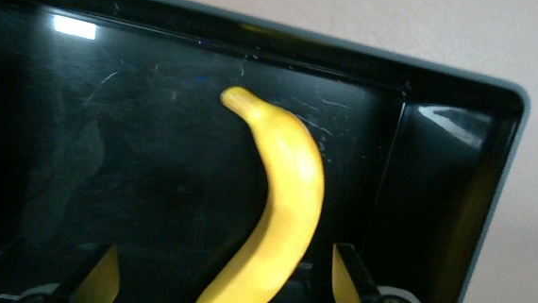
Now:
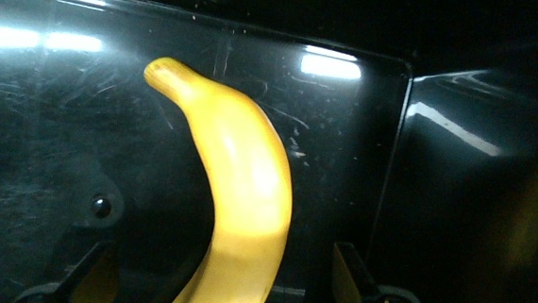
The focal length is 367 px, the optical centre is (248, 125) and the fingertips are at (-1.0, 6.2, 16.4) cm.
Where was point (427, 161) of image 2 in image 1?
[413, 162]
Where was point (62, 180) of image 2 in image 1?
[157, 171]
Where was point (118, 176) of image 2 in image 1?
[196, 168]
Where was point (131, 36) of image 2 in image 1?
[210, 68]
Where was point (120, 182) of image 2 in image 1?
[197, 172]
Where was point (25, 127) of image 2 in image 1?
[134, 133]
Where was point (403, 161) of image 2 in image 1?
[397, 160]
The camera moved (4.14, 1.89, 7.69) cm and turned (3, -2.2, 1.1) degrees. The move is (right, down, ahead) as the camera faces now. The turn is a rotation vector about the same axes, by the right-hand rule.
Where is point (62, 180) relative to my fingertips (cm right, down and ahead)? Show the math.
In image 1: (157, 171)
Lens distortion: small
With the camera's turn undone = (157, 171) rotated by (-3, 2.2, -1.1) degrees = (172, 192)
Shift in x = 172 - 62 = 110 px
Pixels from centre = 172 - 248 = -76 px
Depth = (focal length × move right - pixels from centre × move ahead) / shift = (367 × 4.14 - (-76) × 7.69) / 110 = (1519.38 - (-584.44)) / 110 = 2103.82 / 110 = 19.1 cm
Right of the camera = (x - centre x) × depth / focal length = (62 - 248) × 19.1 / 367 = -9.7 cm
Down from the camera = (y - centre y) × depth / focal length = (180 - 125) × 19.1 / 367 = 2.9 cm
Offset = (right, down, depth) - fingertips = (-9.7, 2.9, 19.1) - (-1.0, 6.2, 16.4) = (-8.7, -3.3, 2.7) cm
Is that point where the fingertips would close? no
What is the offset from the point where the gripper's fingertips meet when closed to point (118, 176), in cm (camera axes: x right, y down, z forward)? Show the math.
In image 1: (196, 168)
Lens distortion: small
With the camera's turn undone = (196, 168) rotated by (-3, 2.2, -1.1) degrees = (211, 188)
Shift in x = 211 - 118 = 93 px
Pixels from centre = 211 - 248 = -37 px
Depth = (focal length × move right - pixels from centre × move ahead) / shift = (367 × 4.14 - (-37) × 7.69) / 93 = (1519.38 - (-284.53)) / 93 = 1803.91 / 93 = 19.4 cm
Right of the camera = (x - centre x) × depth / focal length = (118 - 248) × 19.4 / 367 = -6.9 cm
Down from the camera = (y - centre y) × depth / focal length = (176 - 125) × 19.4 / 367 = 2.7 cm
Offset = (right, down, depth) - fingertips = (-6.9, 2.7, 19.4) - (-1.0, 6.2, 16.4) = (-5.9, -3.5, 3.0) cm
Is that point where the fingertips would close? no
